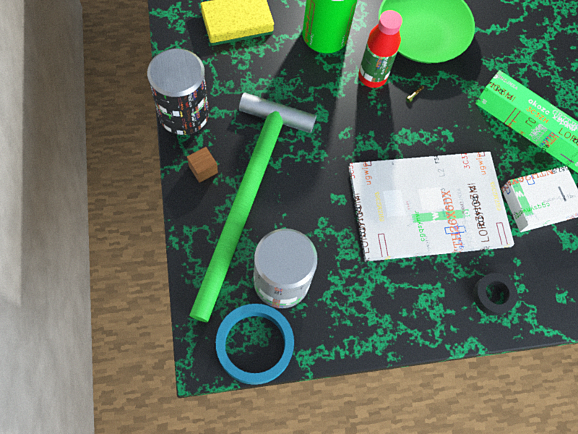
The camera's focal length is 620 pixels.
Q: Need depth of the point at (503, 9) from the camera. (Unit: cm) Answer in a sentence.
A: The point at (503, 9) is at a depth of 101.4 centimeters.
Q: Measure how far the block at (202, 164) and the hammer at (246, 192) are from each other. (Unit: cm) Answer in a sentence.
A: As the crow flies, the block at (202, 164) to the hammer at (246, 192) is 7.2 centimeters.
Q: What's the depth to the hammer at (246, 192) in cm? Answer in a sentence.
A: The camera is separated from the hammer at (246, 192) by 84.2 centimeters.
